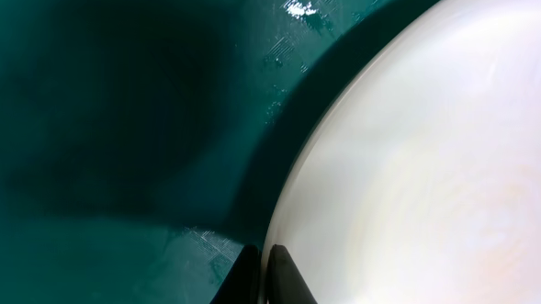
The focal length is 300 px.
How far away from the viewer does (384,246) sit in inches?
4.30

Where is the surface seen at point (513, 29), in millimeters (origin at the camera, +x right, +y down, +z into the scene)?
(74, -37, 92)

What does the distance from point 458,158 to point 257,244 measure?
0.249 ft

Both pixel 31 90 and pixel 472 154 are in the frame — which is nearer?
pixel 31 90

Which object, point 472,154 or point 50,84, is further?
point 472,154

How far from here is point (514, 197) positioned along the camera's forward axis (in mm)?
115

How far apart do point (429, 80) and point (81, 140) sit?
0.105 metres

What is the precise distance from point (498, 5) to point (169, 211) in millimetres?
118

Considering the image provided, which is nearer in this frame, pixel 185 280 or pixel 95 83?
pixel 95 83

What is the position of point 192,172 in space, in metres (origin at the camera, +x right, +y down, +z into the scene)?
(-0.024, 0.006, 0.091)

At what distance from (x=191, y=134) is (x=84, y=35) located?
37 millimetres

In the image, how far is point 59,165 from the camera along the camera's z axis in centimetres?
8.3

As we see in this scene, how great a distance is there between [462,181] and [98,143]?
0.397ft

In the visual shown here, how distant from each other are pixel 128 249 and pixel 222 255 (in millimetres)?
31

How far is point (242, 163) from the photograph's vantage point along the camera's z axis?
3.61 inches

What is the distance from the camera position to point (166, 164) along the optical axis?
0.291 ft

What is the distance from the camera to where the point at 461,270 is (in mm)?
122

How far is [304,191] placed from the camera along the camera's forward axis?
0.316ft

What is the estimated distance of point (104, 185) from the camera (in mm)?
88

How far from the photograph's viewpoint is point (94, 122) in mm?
81

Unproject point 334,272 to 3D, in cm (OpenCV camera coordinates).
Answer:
(2.3, 4.4, 10.9)
